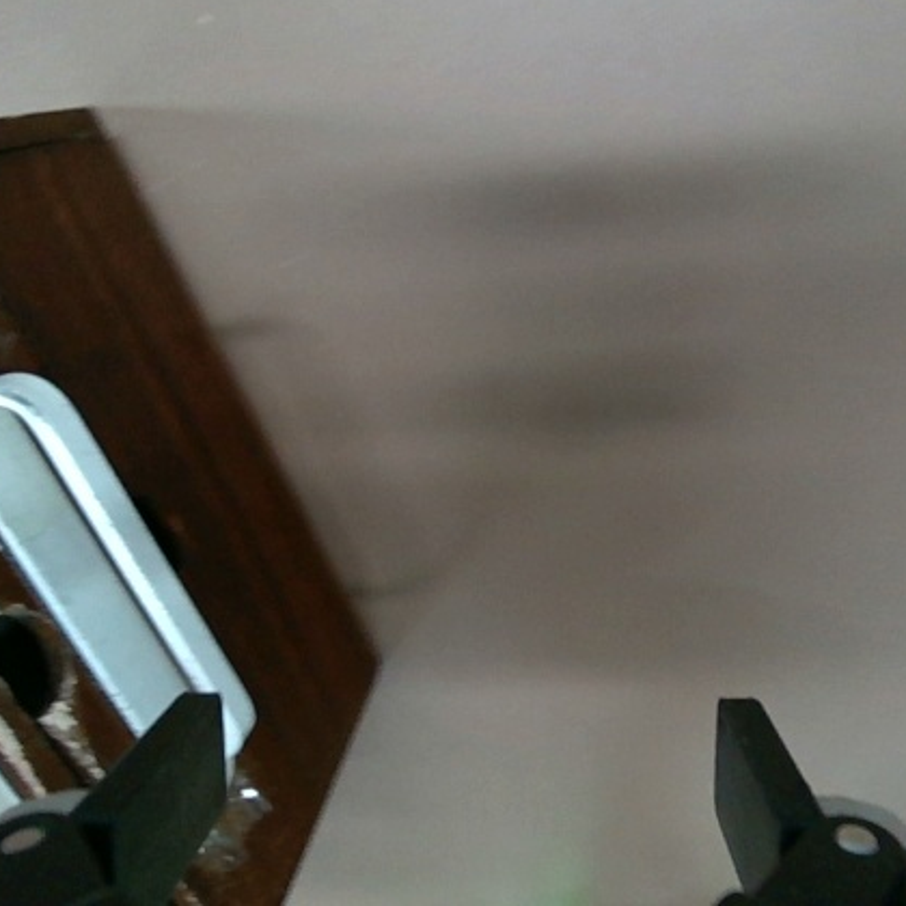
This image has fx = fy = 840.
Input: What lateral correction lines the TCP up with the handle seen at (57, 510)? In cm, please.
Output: left 16.4 centimeters
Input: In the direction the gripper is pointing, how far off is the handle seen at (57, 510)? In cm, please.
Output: ~15.2 centimeters
